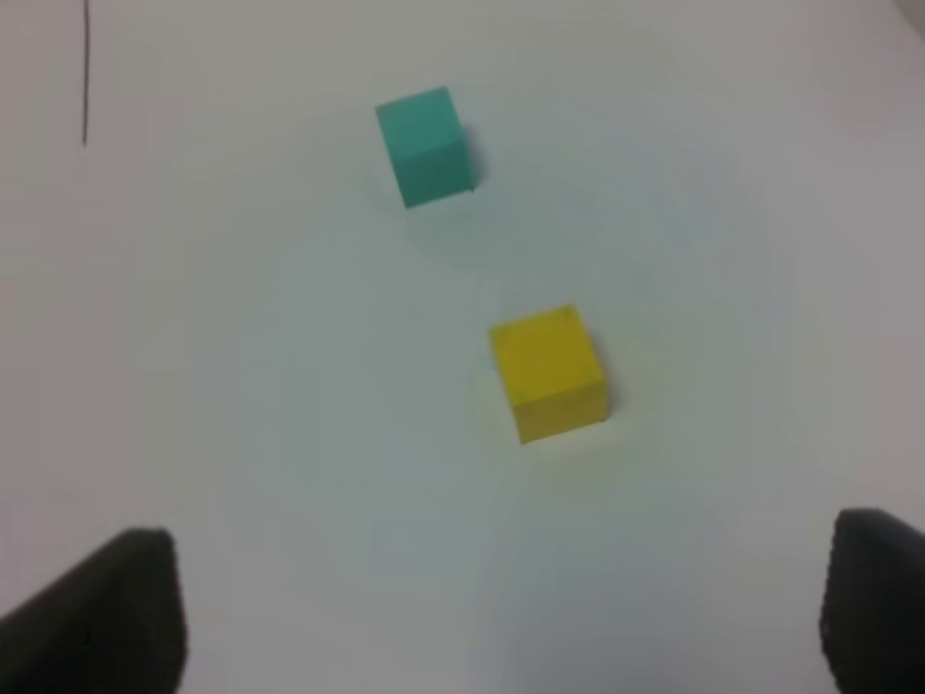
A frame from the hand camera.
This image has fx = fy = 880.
Input: check: width of the yellow cube at 548,370 < 0.097m? (yes/no)
Output: Yes
Input: Which one is less deep in the scene, the yellow cube at 548,370 or the teal cube at 422,145?
Output: The yellow cube
Input: Would you say the teal cube at 422,145 is wider than 0.06m? (yes/no)
Output: No
